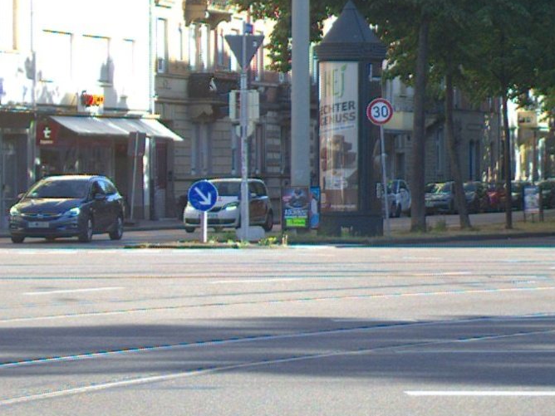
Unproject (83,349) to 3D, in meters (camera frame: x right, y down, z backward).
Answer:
(-1.38, 1.01, -20.32)

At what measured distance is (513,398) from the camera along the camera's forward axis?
16763 millimetres

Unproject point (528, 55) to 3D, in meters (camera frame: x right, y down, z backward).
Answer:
(7.02, -4.26, -79.53)

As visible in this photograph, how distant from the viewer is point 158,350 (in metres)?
20.5

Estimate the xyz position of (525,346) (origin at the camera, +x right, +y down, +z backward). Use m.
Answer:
(1.81, 1.00, -20.69)

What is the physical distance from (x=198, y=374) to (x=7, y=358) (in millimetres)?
1884

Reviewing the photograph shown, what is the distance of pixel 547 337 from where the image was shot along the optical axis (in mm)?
21792

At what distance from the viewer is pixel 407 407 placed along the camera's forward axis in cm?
1611

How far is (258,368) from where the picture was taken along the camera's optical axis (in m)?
18.7

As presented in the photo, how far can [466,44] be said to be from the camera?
74.2 meters

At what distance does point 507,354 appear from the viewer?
20193mm

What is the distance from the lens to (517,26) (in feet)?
242

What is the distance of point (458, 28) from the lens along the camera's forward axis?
241 feet
